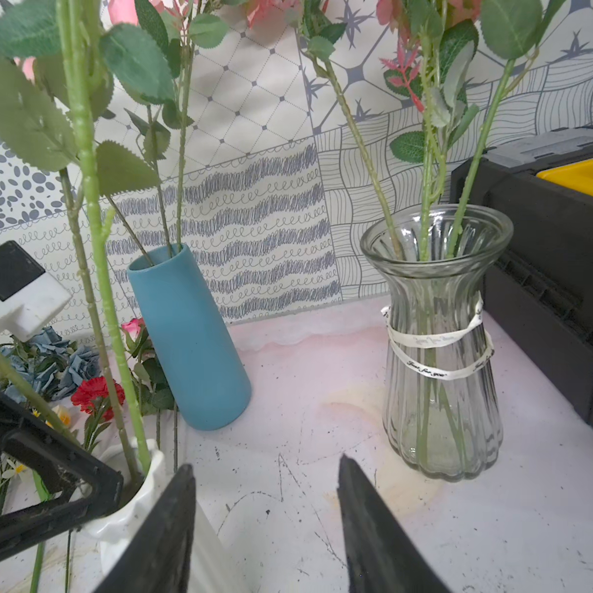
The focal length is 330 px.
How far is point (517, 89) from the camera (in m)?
0.454
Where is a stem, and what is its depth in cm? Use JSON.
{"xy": [331, 75], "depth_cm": 28.0}
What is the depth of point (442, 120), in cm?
25.1
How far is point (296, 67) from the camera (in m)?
0.468
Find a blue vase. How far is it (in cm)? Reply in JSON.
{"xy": [196, 353], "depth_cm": 37.8}
